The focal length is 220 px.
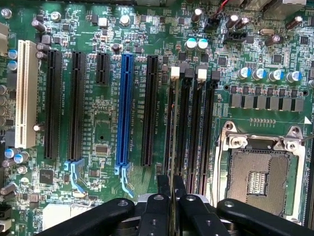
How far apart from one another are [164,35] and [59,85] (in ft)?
0.32

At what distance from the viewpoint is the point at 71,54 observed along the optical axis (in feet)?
0.58

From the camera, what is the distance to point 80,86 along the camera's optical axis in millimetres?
183

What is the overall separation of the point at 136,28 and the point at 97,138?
98 mm

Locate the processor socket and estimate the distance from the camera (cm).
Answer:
(257, 178), 18.9 cm

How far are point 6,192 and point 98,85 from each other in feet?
0.39

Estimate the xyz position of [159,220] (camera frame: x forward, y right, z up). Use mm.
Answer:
(86, 1, -40)

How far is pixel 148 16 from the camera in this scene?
0.605 ft

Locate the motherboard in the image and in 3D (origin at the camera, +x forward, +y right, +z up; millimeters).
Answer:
(102, 134), at (189, -47, -14)

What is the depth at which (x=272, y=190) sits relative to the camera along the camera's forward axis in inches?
7.45

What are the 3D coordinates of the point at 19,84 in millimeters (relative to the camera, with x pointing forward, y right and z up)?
(171, -109, 26)

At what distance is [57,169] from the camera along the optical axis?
190mm

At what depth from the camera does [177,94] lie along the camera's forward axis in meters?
0.18

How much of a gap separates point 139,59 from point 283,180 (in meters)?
0.16

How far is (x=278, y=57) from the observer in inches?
7.29

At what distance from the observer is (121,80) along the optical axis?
18.0cm
